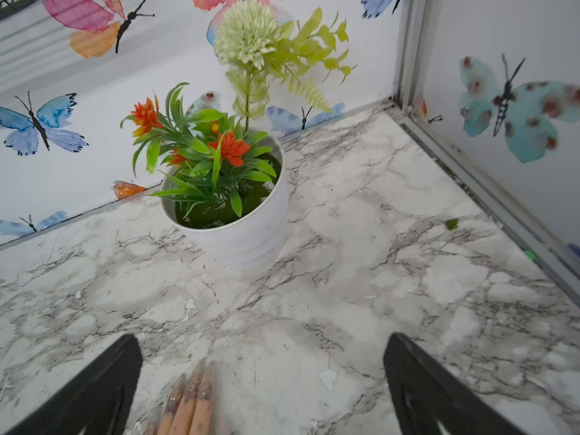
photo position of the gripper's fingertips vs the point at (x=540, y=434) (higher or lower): higher
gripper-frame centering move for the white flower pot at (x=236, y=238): left: 0.7 inches and down: 1.5 inches
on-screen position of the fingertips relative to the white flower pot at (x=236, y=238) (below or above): below
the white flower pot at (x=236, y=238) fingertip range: 5.3 inches
